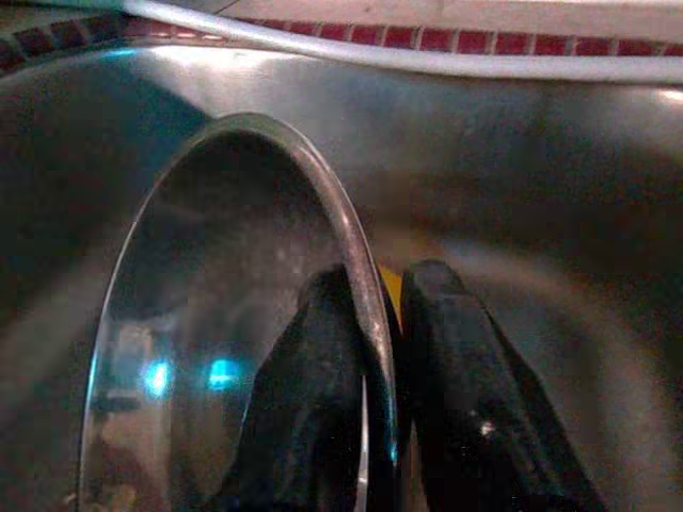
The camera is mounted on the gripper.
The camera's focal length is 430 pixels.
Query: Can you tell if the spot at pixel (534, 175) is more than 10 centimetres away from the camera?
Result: Yes.
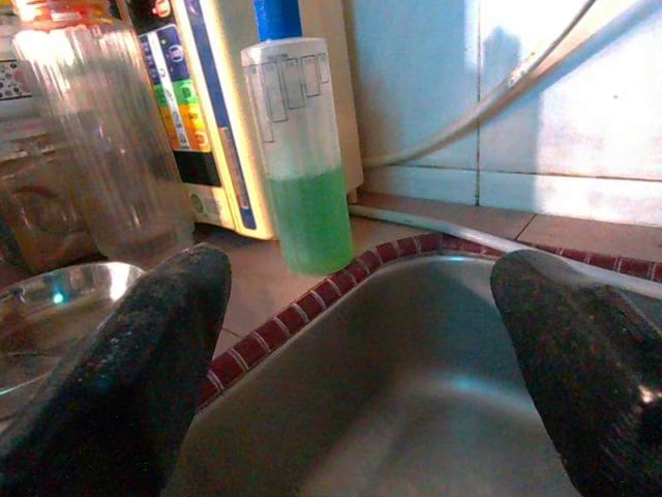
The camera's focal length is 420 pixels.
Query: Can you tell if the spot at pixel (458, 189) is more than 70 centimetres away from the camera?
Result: No.
